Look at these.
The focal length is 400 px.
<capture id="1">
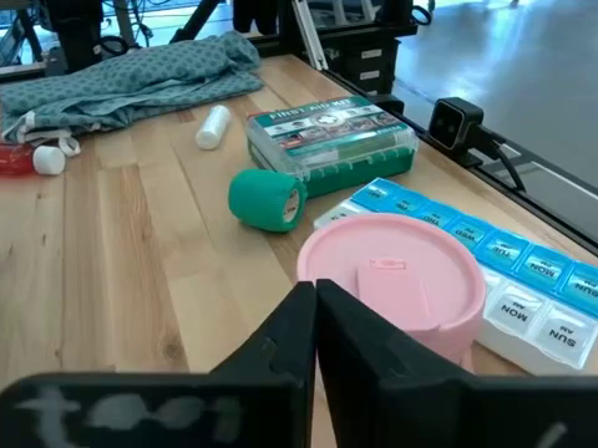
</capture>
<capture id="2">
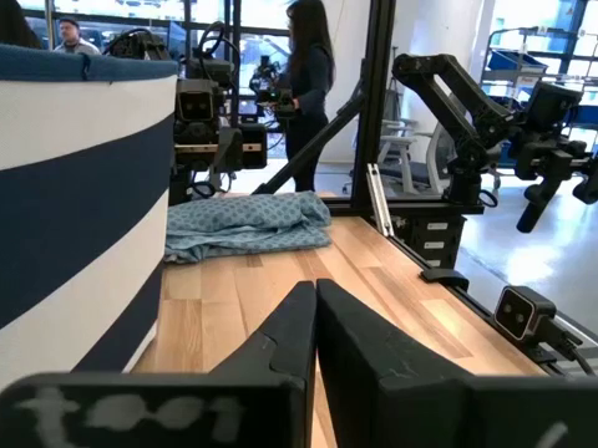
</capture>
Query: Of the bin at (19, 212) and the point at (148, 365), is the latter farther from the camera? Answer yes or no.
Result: Yes.
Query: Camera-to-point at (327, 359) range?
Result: Roughly 3.5 inches.
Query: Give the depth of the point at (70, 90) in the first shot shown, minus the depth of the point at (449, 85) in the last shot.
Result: -11.6 inches.
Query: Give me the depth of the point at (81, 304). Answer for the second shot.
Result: Roughly 8.6 inches.
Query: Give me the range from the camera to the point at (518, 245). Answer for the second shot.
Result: Roughly 122.6 inches.
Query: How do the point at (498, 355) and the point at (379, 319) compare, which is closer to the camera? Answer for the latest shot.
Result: The point at (379, 319).
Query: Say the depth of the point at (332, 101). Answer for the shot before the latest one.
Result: Roughly 18.1 inches.
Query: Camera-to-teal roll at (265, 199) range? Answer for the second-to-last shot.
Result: Roughly 13.1 inches.
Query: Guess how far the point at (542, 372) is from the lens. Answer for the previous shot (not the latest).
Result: Roughly 9.3 inches.
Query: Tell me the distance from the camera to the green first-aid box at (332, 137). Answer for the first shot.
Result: Roughly 15.5 inches.
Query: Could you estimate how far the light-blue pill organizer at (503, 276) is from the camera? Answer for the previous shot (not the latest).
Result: Roughly 10.6 inches.
